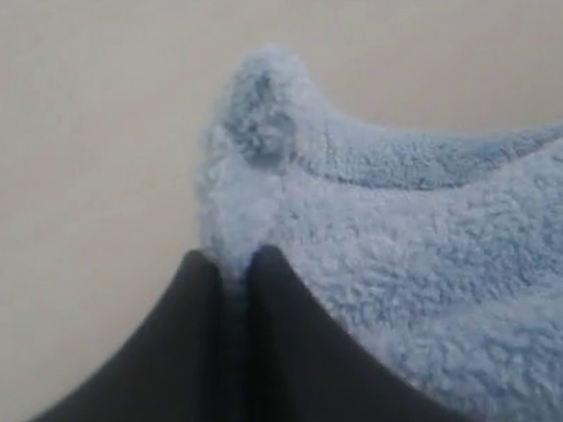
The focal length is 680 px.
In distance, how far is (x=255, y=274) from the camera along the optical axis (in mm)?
105

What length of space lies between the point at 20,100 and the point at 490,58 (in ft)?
0.95

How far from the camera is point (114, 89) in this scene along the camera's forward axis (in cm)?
39.9

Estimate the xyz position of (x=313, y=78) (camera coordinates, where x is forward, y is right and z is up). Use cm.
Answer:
(34.6, 1.6, 6.8)

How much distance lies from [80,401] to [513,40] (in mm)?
289

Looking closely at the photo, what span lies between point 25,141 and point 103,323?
5.52 inches

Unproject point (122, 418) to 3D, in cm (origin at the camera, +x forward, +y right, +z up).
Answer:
(6.6, -1.5, -2.0)

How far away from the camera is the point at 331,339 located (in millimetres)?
87

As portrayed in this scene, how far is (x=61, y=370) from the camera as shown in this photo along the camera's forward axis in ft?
1.12

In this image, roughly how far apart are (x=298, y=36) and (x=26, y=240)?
0.19 meters

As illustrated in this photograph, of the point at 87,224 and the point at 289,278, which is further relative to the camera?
the point at 87,224

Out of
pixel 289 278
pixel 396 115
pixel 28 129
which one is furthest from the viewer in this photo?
pixel 28 129

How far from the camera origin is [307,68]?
1.147ft

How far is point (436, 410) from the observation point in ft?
0.24

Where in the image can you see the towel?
(455, 276)

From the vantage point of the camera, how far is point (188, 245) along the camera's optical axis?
33.6 cm

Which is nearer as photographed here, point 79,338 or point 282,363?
point 282,363

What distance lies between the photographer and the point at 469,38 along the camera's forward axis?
1.054 ft
